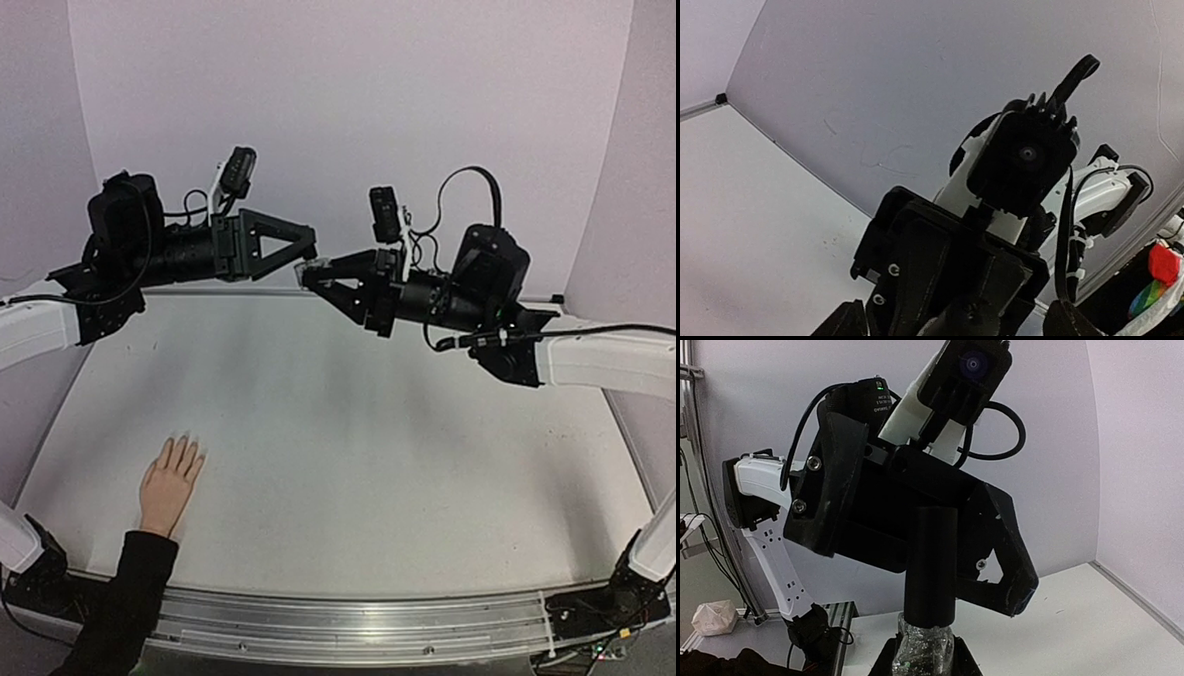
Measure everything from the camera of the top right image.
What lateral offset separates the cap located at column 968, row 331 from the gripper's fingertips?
0.2 centimeters right
